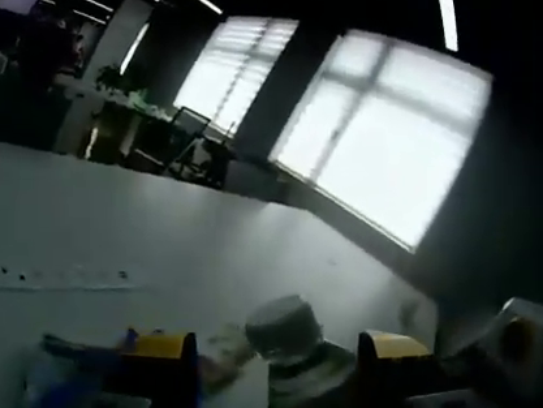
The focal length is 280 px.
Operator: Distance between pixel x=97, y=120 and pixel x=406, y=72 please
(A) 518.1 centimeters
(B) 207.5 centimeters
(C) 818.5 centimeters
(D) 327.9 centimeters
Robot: (D)
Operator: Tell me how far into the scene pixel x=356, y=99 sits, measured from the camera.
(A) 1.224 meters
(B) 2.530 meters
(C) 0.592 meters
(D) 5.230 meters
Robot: (B)
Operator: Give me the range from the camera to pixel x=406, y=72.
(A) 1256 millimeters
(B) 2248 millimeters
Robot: (B)
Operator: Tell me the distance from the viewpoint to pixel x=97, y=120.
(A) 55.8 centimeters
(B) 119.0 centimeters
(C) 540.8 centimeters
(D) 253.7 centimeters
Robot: (D)
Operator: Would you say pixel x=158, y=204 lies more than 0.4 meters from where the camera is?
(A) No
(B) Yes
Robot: (B)
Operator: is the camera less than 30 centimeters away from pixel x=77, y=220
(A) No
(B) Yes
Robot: (A)
